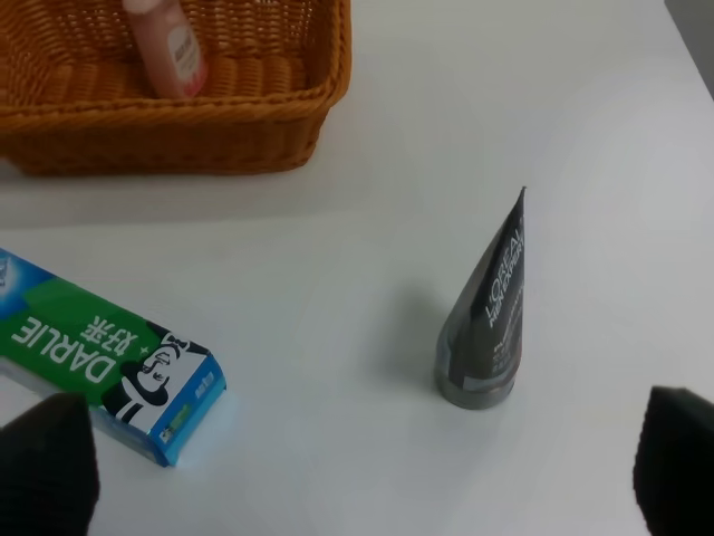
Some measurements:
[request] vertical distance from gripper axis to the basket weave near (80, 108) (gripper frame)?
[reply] 6 mm up
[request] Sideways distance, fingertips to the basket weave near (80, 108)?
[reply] 177 mm to the left
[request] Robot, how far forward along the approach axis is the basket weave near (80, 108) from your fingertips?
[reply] 339 mm
